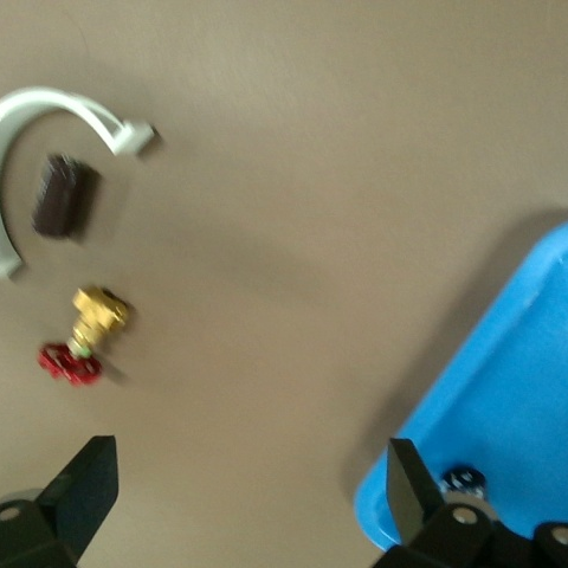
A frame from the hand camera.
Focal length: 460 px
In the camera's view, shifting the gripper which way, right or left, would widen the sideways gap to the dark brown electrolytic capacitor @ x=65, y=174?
right
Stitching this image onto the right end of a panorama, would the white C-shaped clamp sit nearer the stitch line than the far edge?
yes
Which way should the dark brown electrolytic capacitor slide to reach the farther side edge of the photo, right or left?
right
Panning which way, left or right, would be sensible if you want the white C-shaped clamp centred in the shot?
left
